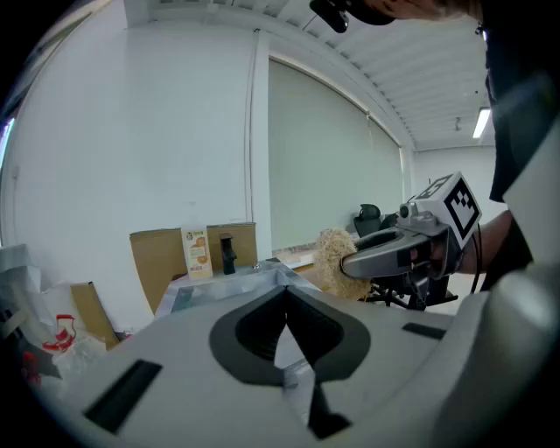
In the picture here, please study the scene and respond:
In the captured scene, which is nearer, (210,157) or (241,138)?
(210,157)

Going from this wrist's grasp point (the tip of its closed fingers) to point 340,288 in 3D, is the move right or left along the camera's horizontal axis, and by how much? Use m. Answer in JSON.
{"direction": "right", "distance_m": 0.059}

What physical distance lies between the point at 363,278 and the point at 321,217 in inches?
44.06

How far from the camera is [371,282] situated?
0.425 feet

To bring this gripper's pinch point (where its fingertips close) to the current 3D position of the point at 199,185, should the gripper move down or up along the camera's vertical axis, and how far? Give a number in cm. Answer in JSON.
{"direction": "up", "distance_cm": 22.9}

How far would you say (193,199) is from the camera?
0.548m

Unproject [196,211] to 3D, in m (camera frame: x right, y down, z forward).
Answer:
(-0.402, -0.049, 0.557)

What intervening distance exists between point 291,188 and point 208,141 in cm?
66.4

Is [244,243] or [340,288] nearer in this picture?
[340,288]

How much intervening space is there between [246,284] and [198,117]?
0.856m

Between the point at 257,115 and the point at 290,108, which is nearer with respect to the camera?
the point at 257,115

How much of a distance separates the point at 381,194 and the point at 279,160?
1.879m

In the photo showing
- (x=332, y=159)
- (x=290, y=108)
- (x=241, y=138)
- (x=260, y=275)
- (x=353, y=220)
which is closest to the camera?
(x=260, y=275)

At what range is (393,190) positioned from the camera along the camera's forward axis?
85.60 inches

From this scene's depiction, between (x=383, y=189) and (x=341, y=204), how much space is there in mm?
1292

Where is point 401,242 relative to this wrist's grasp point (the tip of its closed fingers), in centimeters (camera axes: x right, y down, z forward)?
(12.0, -3.1, 0.3)

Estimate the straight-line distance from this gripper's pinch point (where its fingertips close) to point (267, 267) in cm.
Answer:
51.4

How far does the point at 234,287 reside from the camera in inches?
19.34

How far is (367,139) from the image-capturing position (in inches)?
63.77

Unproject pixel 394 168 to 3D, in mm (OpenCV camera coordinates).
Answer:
(2395, -1144, 2209)

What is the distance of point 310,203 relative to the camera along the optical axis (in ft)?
3.705

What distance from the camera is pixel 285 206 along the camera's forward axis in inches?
39.80

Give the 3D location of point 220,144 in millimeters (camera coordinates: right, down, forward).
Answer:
(-317, -394, 583)

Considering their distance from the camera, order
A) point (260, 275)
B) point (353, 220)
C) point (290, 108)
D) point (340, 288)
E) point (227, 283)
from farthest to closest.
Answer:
point (353, 220) > point (290, 108) > point (260, 275) > point (227, 283) > point (340, 288)

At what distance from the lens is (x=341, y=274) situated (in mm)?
136

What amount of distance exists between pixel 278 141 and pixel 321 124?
1.974 feet

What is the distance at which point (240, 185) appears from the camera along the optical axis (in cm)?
65.0
